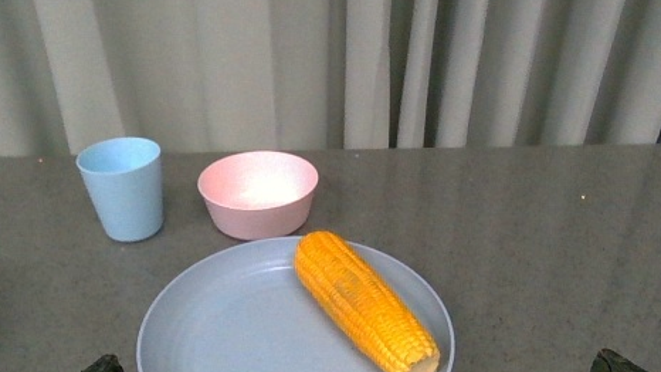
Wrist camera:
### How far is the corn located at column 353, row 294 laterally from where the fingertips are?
right 2.5 cm

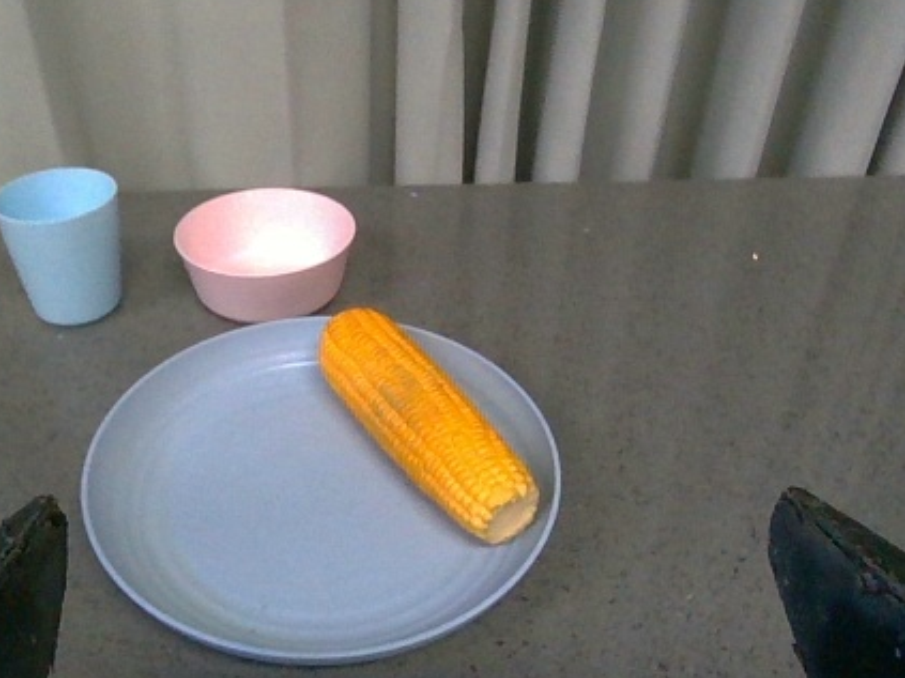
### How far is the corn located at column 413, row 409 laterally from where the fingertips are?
right 2.5 cm

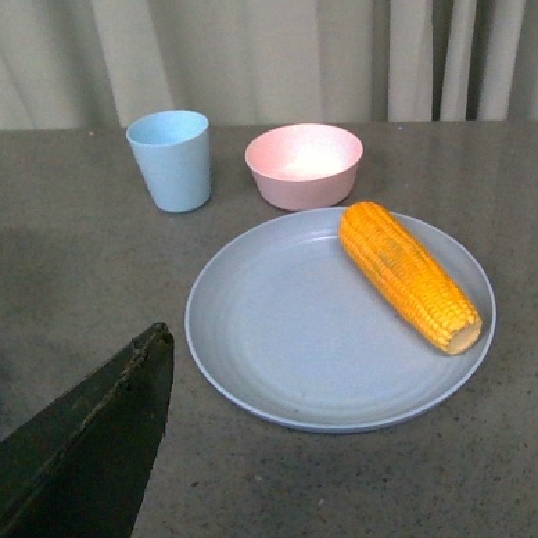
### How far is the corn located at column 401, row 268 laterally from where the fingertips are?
right 2.6 cm

